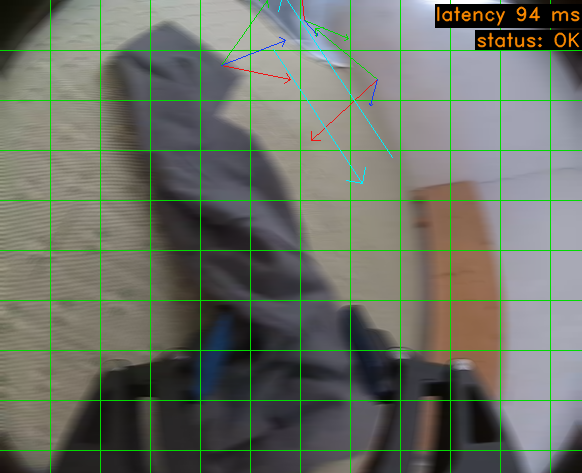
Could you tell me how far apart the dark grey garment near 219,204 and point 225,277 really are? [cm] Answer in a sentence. Measured point to point, the dark grey garment near 219,204 and point 225,277 are 4.2 centimetres apart.
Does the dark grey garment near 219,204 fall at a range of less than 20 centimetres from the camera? Yes.
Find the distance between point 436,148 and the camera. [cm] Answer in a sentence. The camera's distance to point 436,148 comes out to 97.1 centimetres.
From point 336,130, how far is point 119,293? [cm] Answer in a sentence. The Euclidean distance from point 336,130 to point 119,293 measures 43.8 centimetres.
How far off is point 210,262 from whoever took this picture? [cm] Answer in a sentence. Relative to the camera, point 210,262 sits at a depth of 12.5 centimetres.
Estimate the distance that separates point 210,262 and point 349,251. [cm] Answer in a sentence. The real-world distance between point 210,262 and point 349,251 is approximately 25.5 centimetres.
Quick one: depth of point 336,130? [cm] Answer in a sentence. In this image, the depth of point 336,130 is roughly 39.0 centimetres.
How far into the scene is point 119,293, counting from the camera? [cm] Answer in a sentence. Point 119,293 appears at a camera distance of 10.1 centimetres.
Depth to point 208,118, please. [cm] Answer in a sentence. The image puts point 208,118 at a depth of 14.0 centimetres.
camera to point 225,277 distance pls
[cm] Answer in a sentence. Point 225,277 sits 12.4 centimetres from the camera.
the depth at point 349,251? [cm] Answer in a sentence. The camera is separated from point 349,251 by 33.8 centimetres.
